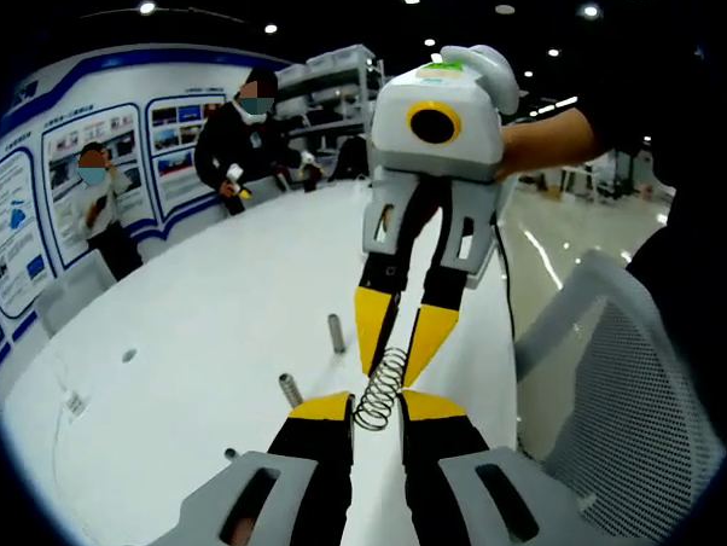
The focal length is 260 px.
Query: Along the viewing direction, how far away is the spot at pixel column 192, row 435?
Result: Around 8.0 inches.
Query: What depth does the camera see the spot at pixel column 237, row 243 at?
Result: Looks like 30.4 inches.
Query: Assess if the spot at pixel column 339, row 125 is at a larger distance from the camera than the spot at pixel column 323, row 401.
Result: yes
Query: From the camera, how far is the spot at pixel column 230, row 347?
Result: Looks like 13.4 inches.
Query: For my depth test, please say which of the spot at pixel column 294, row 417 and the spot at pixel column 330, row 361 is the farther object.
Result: The spot at pixel column 330, row 361, it's more distant.
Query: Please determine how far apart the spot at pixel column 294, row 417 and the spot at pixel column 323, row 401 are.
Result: Just about 0.6 inches.
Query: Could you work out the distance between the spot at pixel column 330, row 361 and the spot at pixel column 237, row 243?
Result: They're about 24.9 inches apart.
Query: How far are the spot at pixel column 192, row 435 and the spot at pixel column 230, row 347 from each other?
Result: Straight line: 6.2 inches.
